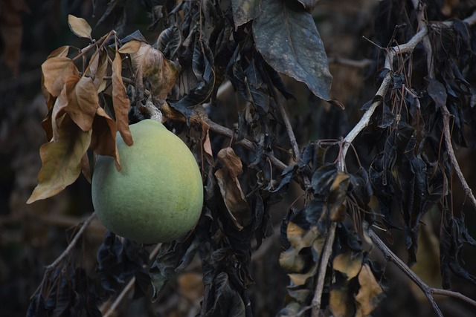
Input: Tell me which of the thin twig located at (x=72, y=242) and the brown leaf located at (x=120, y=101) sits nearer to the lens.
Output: The brown leaf
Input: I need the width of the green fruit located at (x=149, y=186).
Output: 97 millimeters
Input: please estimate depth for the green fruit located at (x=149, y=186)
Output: 786 millimeters
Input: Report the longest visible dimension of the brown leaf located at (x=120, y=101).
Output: 72 millimeters
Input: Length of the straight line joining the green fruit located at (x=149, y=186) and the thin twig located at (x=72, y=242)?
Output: 284 millimeters
